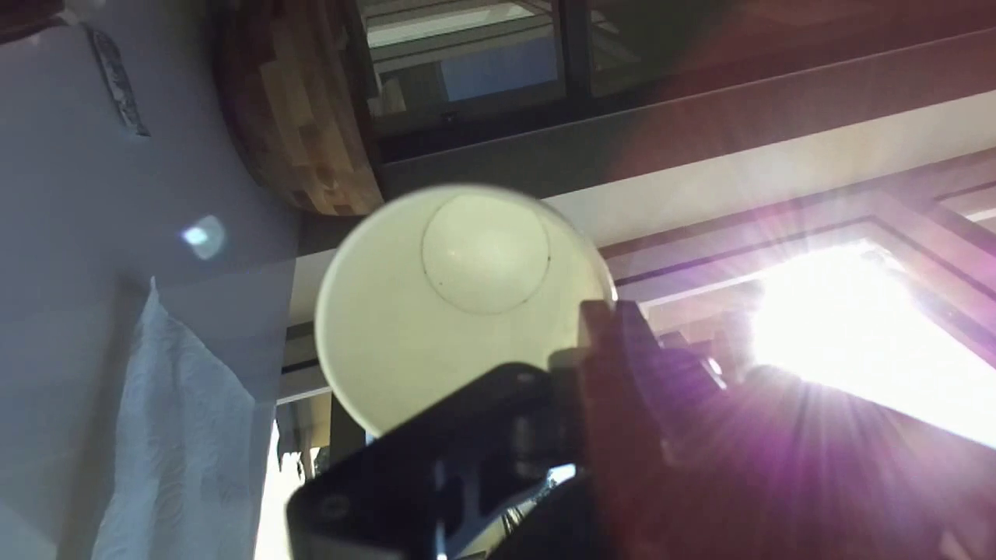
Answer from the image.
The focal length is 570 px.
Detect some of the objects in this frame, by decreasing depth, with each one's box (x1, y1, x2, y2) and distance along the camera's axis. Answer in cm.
wooden bowl: [215, 0, 383, 215]; 59.8 cm
white paper towel: [93, 278, 258, 560]; 37.2 cm

